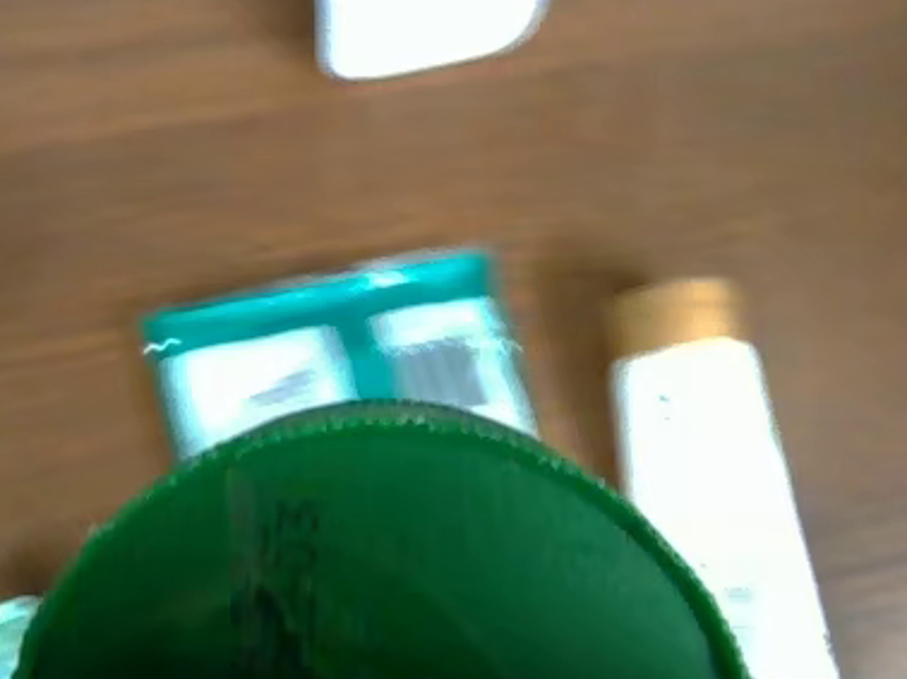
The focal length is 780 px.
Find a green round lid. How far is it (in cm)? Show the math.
Pixel: (375, 639)
Endpoints: (34, 621), (723, 621)
Apparent size = 723 − 34 = 689 px
Physical size ≈ 5.8 cm
Depth = focal length × physical size / apparent size = 780 × 5.8 / 689 = 6.6 cm
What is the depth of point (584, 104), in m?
0.358
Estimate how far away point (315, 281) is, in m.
0.314
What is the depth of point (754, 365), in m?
0.348
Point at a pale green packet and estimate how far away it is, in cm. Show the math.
Pixel: (387, 332)
Endpoints: (157, 364), (511, 340)
Apparent size = √((511 − 157)² + (364 − 340)²) = 355 px
Physical size ≈ 14.2 cm
Depth = focal length × physical size / apparent size = 780 × 14.2 / 355 = 31.2 cm
